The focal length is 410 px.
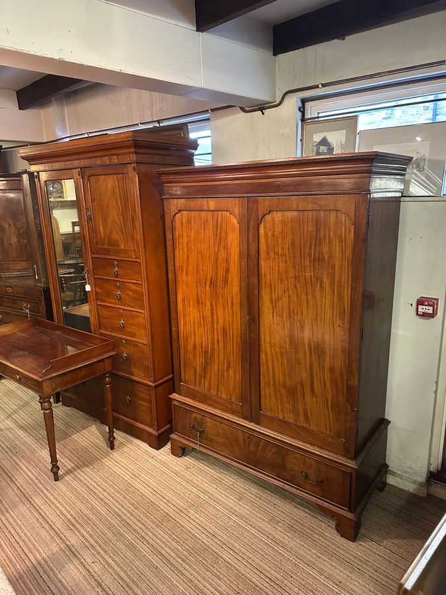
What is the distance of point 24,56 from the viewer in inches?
59.9

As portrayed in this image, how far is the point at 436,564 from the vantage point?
3.03 ft

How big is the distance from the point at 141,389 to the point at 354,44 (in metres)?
2.26

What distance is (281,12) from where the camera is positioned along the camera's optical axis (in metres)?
2.10

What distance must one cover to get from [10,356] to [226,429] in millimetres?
1363

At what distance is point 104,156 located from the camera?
2.36 metres

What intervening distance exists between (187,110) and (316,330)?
1.93m

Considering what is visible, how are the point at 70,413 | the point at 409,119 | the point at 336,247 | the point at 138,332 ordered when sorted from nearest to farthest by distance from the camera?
the point at 336,247 → the point at 409,119 → the point at 138,332 → the point at 70,413

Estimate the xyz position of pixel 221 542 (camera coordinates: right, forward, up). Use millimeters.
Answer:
(-6, 1908, -1146)

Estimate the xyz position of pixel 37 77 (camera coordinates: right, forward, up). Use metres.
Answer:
(-1.55, 3.42, 1.85)

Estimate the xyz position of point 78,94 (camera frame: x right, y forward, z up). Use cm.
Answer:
(-130, 369, 183)

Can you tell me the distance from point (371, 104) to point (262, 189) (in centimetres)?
85

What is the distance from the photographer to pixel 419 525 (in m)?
1.99

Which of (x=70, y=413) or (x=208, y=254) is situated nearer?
(x=208, y=254)

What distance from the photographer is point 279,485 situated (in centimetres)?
208

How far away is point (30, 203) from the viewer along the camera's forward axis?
313 centimetres

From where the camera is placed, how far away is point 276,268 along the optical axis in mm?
1860

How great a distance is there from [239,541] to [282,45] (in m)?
2.57

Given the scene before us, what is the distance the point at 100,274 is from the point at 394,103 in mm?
1935

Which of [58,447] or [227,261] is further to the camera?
[58,447]

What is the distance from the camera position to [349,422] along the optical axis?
1.80m

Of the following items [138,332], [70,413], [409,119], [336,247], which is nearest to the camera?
[336,247]

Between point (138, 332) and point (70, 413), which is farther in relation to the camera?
point (70, 413)
